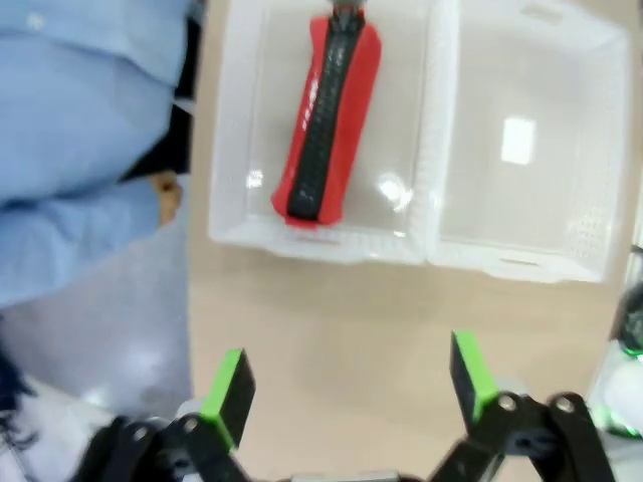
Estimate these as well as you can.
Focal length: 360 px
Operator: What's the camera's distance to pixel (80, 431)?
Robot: 69.2 inches.
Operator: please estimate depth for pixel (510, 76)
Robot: 13.9 inches.
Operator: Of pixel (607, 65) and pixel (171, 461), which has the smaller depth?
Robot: Pixel (171, 461).
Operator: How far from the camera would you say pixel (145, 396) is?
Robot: 63.6 inches.
